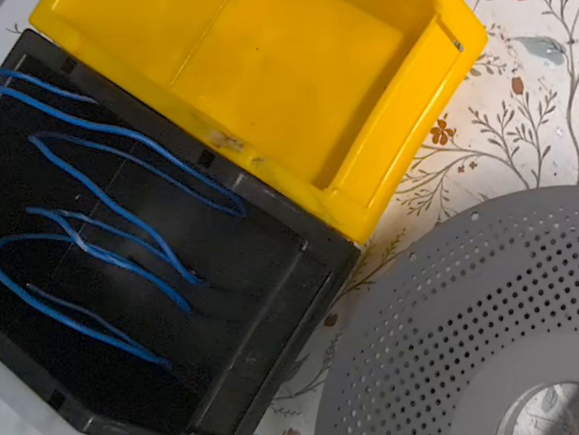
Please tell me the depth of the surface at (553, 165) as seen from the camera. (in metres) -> From where the picture was taken, the surface at (553, 165) is about 0.280 metres away.
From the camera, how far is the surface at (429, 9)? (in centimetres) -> The surface at (429, 9) appears at a camera distance of 29.1 centimetres.
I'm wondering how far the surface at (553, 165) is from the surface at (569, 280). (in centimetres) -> A string stretched from the surface at (569, 280) to the surface at (553, 165) would measure 9.7 centimetres.
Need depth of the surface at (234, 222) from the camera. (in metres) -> The range from the camera to the surface at (234, 222) is 0.356 metres.
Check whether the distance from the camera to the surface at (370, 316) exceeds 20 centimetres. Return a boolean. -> true
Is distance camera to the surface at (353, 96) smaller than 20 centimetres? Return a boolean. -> false
